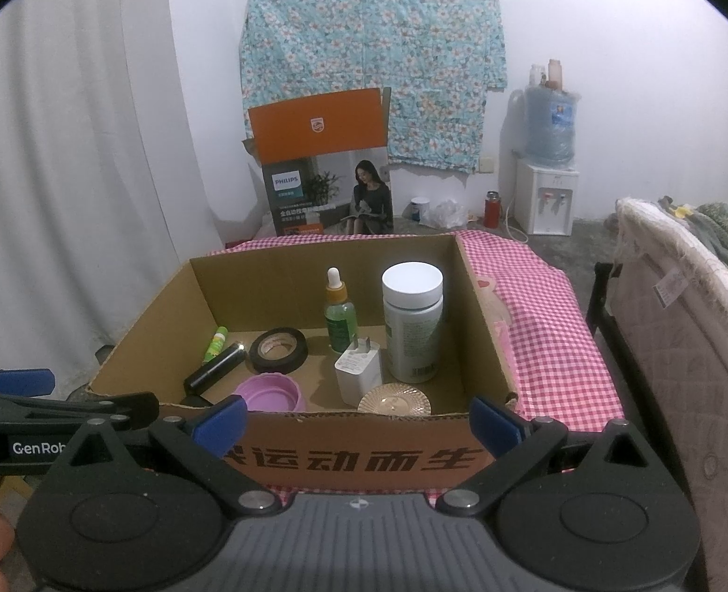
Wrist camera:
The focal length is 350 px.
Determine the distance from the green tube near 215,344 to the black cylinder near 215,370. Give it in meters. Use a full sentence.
Going straight from the green tube near 215,344 to the black cylinder near 215,370 covers 0.046 meters.
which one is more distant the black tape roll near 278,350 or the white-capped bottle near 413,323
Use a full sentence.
Comparing the white-capped bottle near 413,323 and the black tape roll near 278,350, the more distant object is the black tape roll.
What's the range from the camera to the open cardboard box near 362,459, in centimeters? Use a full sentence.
The open cardboard box near 362,459 has a depth from the camera of 20.5 centimeters.
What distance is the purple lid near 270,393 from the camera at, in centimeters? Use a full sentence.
The camera sees the purple lid near 270,393 at a depth of 31.6 centimeters.
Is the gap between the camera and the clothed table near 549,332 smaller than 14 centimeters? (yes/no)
no
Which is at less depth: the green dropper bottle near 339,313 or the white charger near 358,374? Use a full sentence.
Weighing the green dropper bottle near 339,313 against the white charger near 358,374 for camera distance, the nearer is the white charger.
